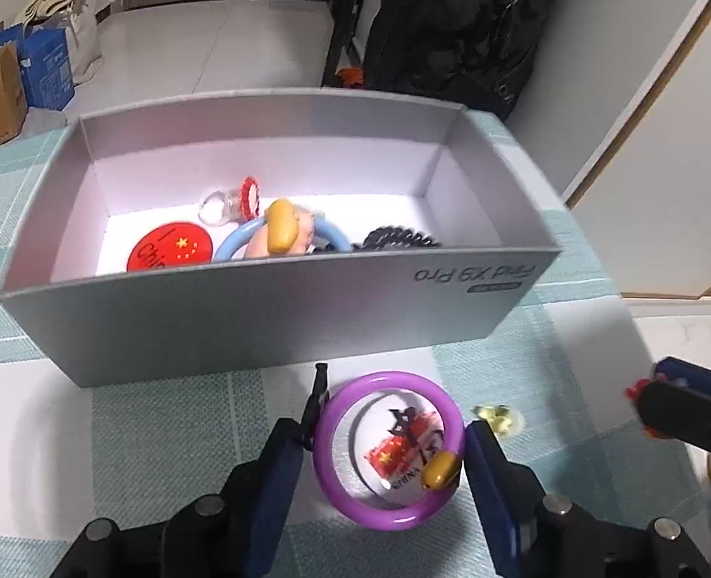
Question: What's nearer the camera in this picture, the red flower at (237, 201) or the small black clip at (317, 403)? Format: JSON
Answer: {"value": "small black clip"}

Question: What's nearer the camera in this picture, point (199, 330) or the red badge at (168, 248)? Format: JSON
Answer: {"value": "point (199, 330)"}

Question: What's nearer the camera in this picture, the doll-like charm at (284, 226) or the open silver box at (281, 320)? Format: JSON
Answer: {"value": "open silver box"}

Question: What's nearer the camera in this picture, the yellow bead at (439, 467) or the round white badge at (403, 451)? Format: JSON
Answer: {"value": "yellow bead"}

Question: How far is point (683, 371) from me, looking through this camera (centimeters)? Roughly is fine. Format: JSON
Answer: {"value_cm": 12}

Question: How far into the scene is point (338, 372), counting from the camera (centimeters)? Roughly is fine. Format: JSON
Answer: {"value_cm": 15}

